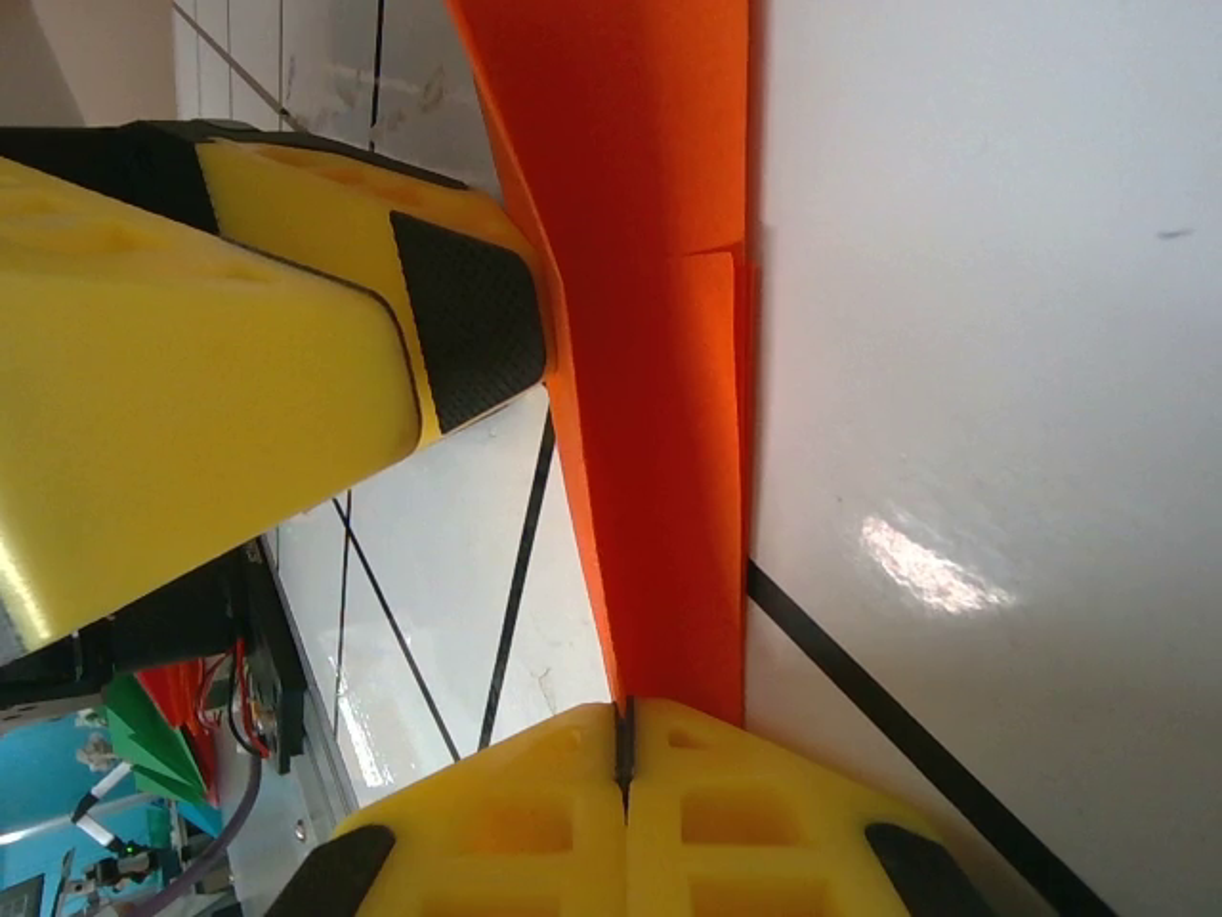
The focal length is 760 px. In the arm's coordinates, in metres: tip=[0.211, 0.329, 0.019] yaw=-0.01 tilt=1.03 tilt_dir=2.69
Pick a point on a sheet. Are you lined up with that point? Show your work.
Sheet: pixel (652, 383)
Going straight down, the gripper lands at: (685, 726)
Gap right in the picture ≈ 0.004 m
Gap up in the picture ≈ 0.044 m
Picture right, in the arm's axes = (cos(yaw), sin(yaw)) = (cos(-0.01), sin(-0.01)) = (1.000, -0.010)
Picture up, in the arm's axes = (-sin(yaw), cos(yaw)) = (0.010, 1.000)
Move = gap right × picture right + gap up × picture up = 0.004 × (1.000, -0.010) + 0.044 × (0.010, 1.000) = (0.004, 0.044) m
Target = tip + move = (0.211, 0.329) + (0.004, 0.044) = (0.215, 0.373) m
Length of the move = √(0.004² + 0.044²) = 0.044 m
Lined up (within 0.02 m)? 0.044 ≥ 0.02, so no
